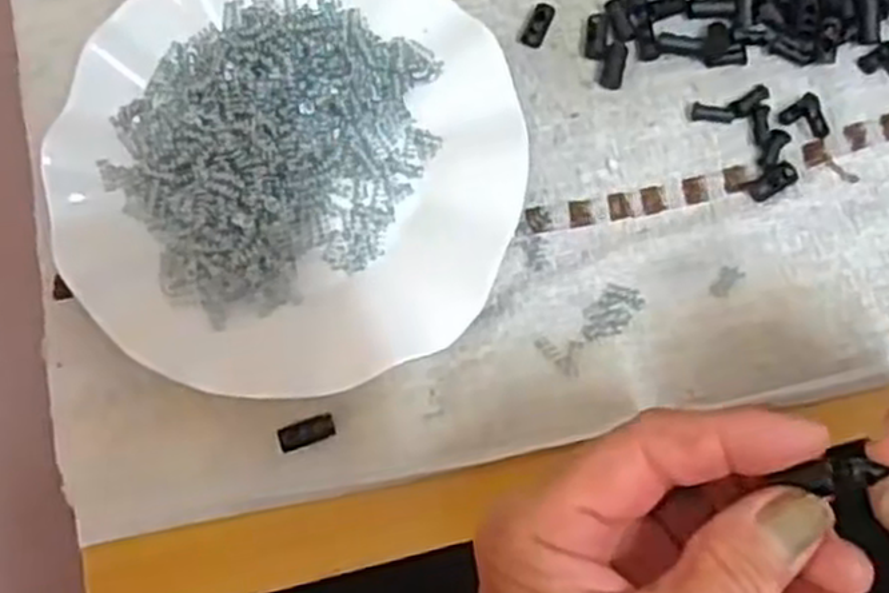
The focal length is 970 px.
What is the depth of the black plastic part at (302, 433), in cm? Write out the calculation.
Edge pixels: (278, 442), (335, 423)
Actual span ≈ 2.2 cm
Span in the image = √((335 - 278)² + (442 - 423)²) = 60 px
Depth = focal length × actual span / span in the image = 970 × 2.2 / 60 = 35.6 cm
